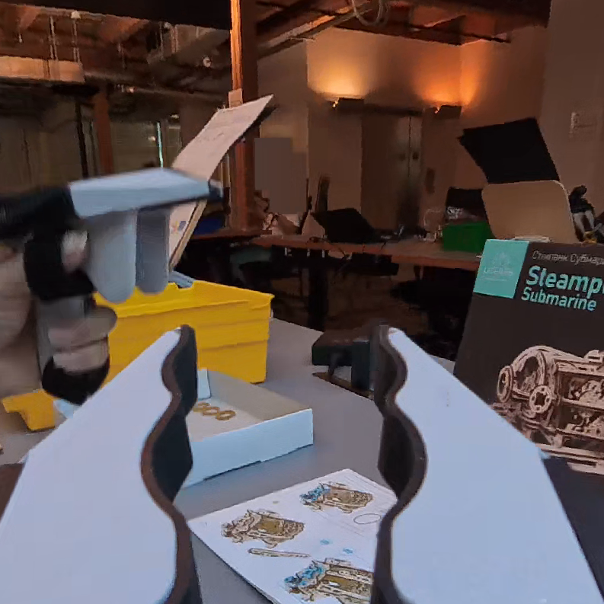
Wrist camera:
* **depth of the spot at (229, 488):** 17.7 inches
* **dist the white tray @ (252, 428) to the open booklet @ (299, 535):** 4.9 inches
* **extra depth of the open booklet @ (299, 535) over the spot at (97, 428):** 10.9 inches
